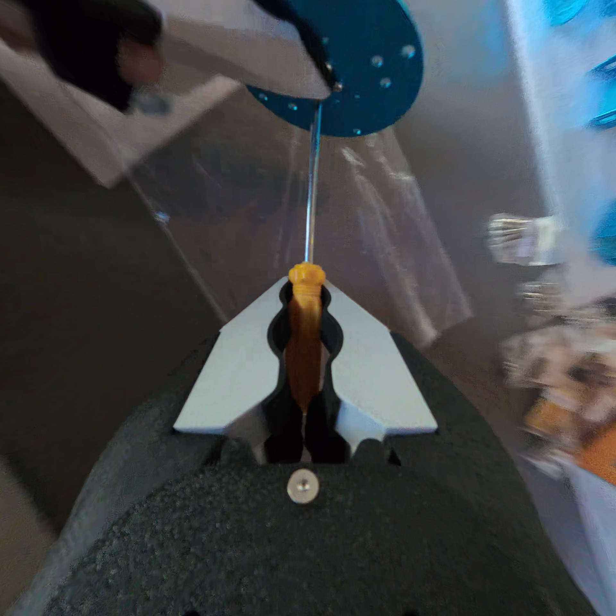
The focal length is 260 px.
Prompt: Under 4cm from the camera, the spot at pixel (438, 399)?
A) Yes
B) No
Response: B)

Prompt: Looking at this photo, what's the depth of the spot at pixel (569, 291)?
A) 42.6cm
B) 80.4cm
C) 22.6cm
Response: C)

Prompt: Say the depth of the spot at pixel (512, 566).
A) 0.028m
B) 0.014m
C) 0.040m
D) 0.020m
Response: C)

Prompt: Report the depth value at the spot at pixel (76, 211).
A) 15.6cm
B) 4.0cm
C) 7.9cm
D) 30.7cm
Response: A)

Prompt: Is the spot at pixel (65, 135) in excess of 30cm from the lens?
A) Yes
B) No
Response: B)

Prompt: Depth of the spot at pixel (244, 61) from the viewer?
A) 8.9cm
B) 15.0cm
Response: A)

